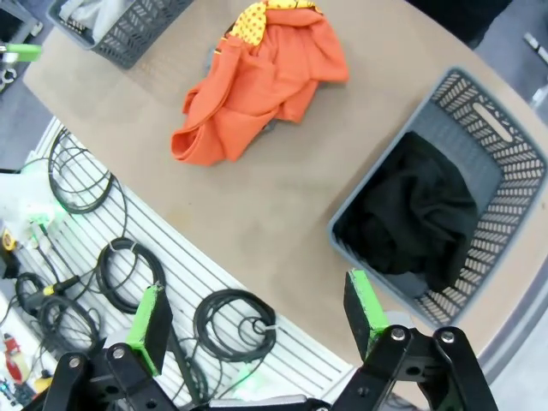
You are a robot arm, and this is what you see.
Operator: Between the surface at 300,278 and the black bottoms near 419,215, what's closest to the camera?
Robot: the black bottoms near 419,215
